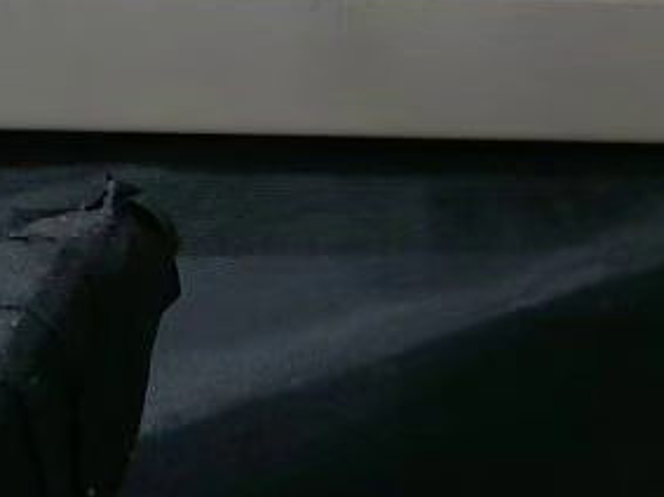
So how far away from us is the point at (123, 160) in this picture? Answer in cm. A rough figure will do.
Around 21 cm.
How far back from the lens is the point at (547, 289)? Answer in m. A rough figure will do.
Around 0.18 m.
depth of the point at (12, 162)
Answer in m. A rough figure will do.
Around 0.21 m.
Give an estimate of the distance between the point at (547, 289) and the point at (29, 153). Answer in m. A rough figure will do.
Around 0.11 m.
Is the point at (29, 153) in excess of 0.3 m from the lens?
No.
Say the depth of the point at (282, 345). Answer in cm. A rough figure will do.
Around 17 cm.
